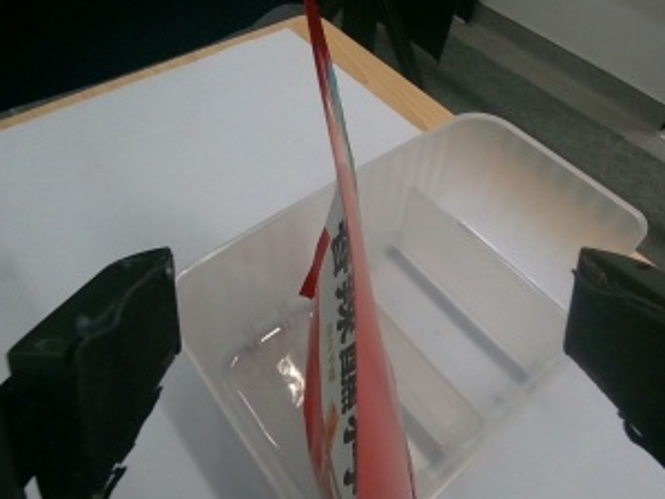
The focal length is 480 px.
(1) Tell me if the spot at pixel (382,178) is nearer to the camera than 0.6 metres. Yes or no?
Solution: Yes.
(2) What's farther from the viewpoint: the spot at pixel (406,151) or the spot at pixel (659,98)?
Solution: The spot at pixel (659,98).
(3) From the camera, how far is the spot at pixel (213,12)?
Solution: 1.342 metres.
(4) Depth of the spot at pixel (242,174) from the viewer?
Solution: 0.388 metres.
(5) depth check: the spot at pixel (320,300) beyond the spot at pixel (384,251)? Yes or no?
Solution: No.
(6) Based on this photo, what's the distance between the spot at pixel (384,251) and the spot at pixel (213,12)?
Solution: 1.254 metres.
